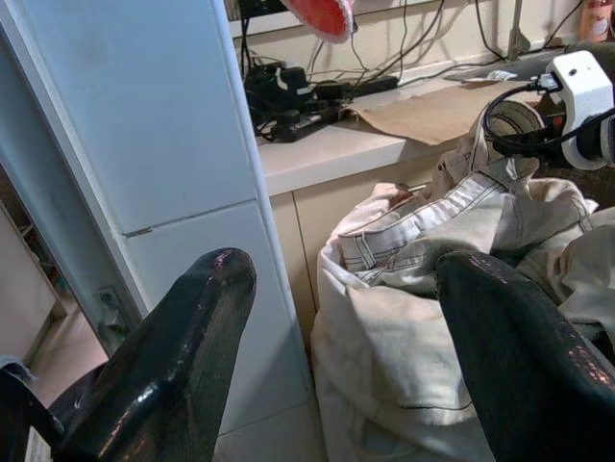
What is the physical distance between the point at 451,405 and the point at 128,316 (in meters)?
0.307

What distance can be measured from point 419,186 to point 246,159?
396 millimetres

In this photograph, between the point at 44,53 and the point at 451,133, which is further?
the point at 451,133

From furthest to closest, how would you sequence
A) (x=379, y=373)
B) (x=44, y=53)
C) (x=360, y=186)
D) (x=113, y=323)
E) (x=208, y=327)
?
(x=360, y=186) > (x=113, y=323) > (x=379, y=373) > (x=44, y=53) > (x=208, y=327)

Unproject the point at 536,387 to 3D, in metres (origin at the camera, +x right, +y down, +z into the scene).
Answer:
(0.036, 0.024, 0.062)

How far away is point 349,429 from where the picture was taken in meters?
0.416

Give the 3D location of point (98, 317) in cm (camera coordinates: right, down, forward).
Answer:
(-21.1, 8.4, 38.8)

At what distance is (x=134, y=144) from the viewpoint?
30.9 cm

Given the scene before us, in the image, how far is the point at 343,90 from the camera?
93.1cm

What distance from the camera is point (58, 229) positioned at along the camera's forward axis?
0.335 meters

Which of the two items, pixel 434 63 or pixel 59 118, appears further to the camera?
pixel 434 63

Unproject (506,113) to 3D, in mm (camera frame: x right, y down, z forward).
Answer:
(223, -136, 446)

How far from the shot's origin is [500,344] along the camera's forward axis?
0.233 feet

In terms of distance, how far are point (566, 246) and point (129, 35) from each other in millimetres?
400

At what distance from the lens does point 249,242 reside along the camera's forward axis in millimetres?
378

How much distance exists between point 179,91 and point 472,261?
11.16 inches

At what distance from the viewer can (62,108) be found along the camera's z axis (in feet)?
0.924

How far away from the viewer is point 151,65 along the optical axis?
0.293m

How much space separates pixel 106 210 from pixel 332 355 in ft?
0.867

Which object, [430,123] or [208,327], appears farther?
[430,123]

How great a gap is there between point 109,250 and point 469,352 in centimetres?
32.6

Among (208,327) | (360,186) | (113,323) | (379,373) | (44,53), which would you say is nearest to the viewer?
(208,327)

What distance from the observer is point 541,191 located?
41.9 centimetres
